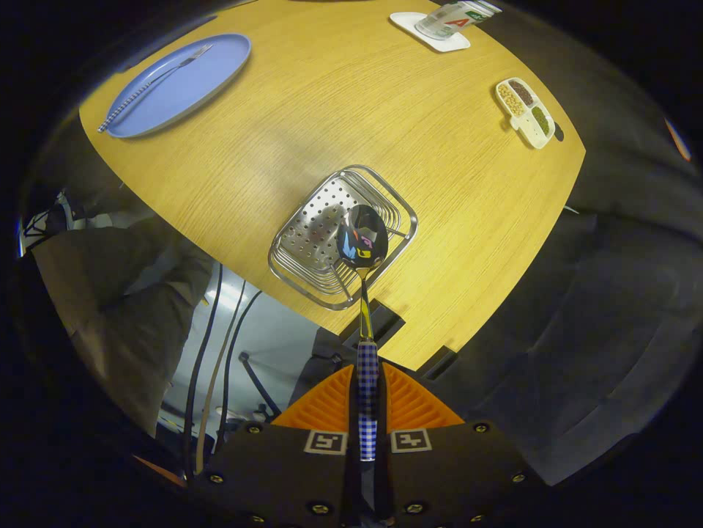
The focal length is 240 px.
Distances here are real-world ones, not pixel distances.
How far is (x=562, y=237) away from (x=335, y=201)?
0.660 m

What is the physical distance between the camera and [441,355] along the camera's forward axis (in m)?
0.353

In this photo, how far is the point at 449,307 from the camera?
0.337 metres

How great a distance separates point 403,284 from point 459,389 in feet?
1.892

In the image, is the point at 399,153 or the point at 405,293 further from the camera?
the point at 405,293

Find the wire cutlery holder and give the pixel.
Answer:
(320, 238)

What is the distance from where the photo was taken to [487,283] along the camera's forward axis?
0.344 meters

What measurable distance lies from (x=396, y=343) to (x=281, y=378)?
1.012m

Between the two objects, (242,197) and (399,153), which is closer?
(242,197)

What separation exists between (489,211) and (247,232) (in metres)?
0.323

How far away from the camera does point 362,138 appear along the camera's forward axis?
23.4 centimetres

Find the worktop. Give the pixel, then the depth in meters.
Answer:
(349, 103), 0.215 meters

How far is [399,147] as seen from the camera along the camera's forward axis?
0.810ft

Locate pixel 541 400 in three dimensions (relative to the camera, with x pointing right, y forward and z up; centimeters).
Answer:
(49.5, 37.6, -41.2)

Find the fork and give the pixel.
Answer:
[150,83]

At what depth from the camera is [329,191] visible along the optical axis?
9.49 inches

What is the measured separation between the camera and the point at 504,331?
557mm

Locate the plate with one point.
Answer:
[203,81]

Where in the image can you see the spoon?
(364,293)

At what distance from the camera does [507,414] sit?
43.3 cm

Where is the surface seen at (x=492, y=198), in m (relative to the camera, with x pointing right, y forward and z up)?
(0.206, 0.300, 0.115)
